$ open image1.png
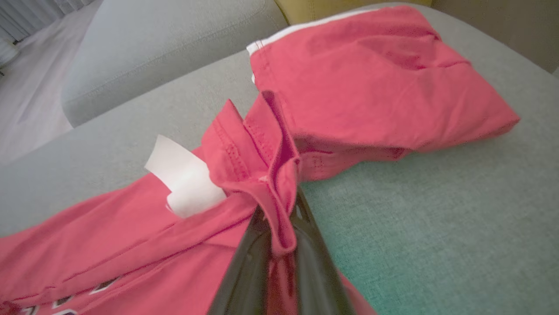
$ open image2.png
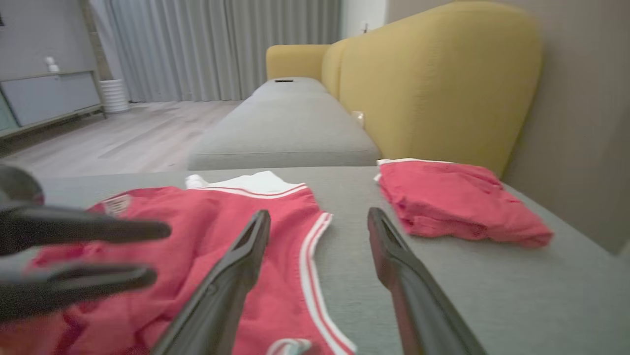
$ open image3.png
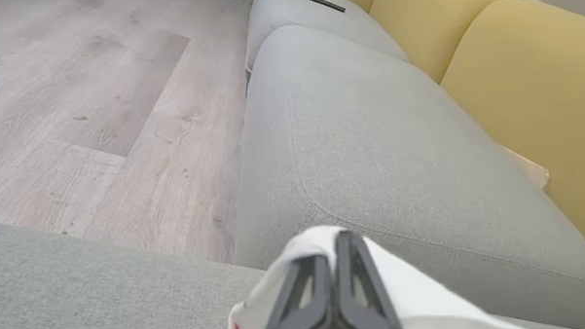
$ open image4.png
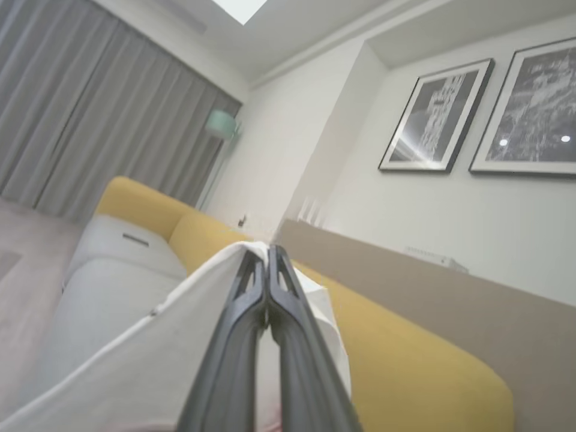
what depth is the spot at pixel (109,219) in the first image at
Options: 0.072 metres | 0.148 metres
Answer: 0.148 metres
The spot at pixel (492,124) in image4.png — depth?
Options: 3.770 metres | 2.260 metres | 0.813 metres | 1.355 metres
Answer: 1.355 metres
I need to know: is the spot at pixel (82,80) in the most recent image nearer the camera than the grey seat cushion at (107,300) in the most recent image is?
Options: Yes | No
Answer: No
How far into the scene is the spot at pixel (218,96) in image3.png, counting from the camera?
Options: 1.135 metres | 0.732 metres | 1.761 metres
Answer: 1.761 metres
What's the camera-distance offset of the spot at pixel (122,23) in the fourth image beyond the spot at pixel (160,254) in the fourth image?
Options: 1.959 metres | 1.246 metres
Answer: 1.246 metres
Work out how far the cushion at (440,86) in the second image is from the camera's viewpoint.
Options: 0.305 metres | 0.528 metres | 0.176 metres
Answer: 0.528 metres
